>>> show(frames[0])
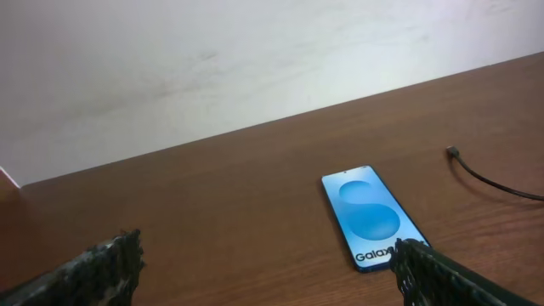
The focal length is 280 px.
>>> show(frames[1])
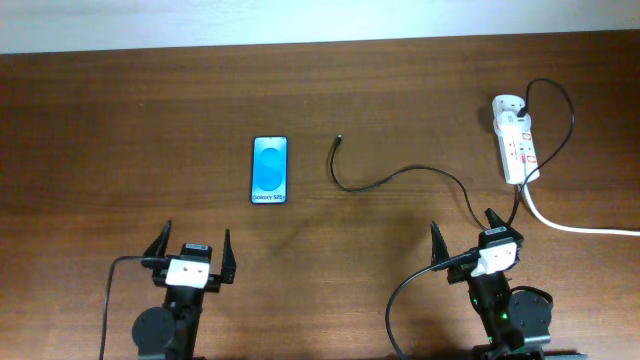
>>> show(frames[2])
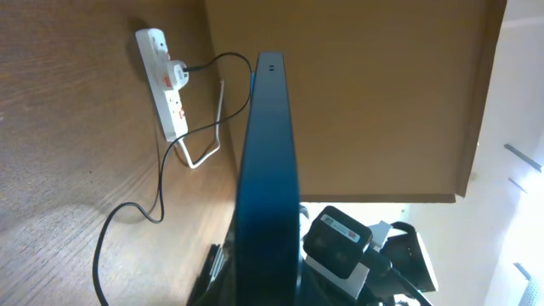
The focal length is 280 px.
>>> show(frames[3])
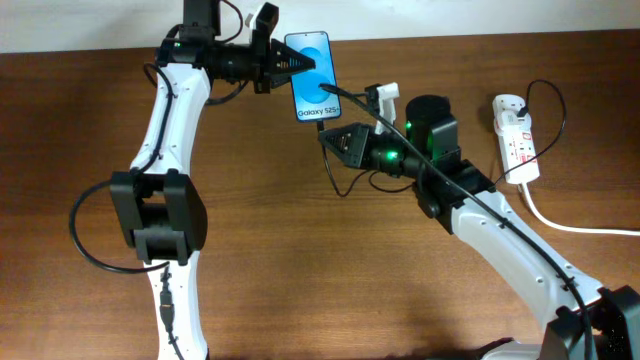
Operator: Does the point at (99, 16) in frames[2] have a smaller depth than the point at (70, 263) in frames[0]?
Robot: No.
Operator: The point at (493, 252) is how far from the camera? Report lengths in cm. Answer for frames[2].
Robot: 273.3
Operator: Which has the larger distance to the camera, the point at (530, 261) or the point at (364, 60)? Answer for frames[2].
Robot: point at (530, 261)
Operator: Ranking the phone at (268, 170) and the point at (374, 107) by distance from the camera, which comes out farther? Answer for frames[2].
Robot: point at (374, 107)
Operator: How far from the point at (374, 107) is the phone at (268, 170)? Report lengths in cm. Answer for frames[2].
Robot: 84.0
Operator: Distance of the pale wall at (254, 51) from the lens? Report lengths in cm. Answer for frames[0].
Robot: 55.8
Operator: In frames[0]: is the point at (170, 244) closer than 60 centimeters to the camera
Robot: Yes.
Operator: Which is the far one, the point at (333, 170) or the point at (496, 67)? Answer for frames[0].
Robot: point at (496, 67)
